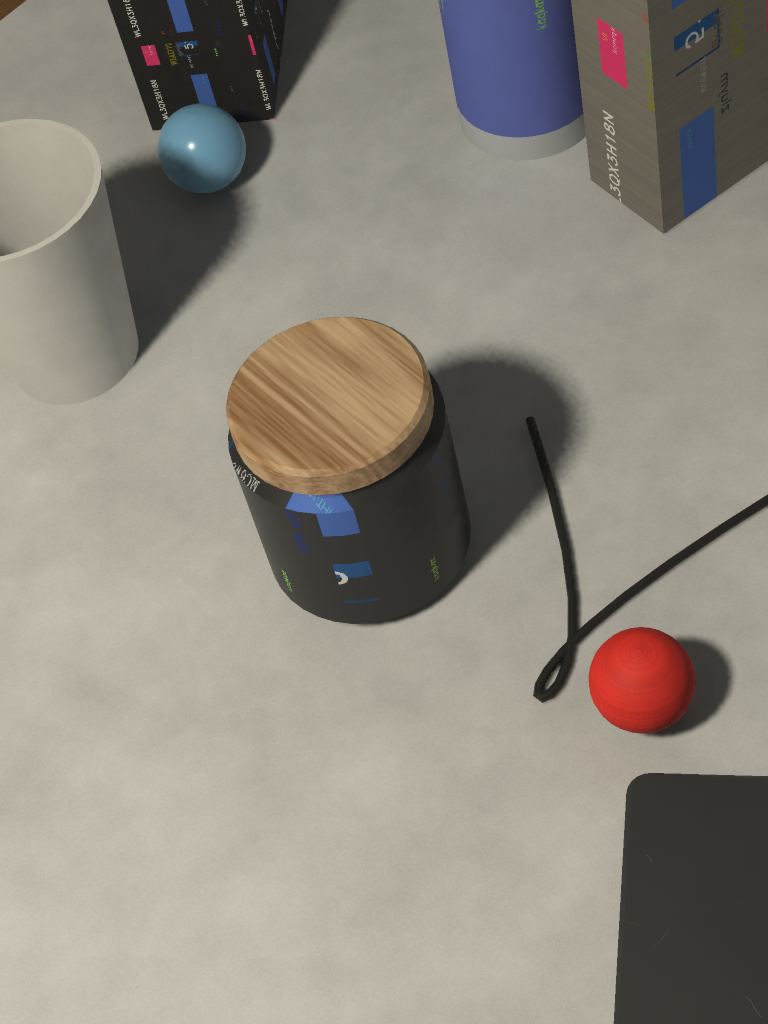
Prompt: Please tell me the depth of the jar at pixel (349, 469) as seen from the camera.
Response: That's 711 millimeters.

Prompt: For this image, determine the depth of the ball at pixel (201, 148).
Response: It's 925 millimeters away.

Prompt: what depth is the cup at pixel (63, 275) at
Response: Its depth is about 818 millimeters.

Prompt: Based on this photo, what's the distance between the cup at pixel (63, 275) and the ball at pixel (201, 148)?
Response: Somewhere around 138 millimeters.

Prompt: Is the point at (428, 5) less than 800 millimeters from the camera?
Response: nope

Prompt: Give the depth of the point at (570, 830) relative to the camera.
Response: That's 722 millimeters.

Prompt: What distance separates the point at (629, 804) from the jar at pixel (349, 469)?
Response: Roughly 159 millimeters.

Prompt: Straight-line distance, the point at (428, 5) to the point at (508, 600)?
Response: About 377 millimeters.

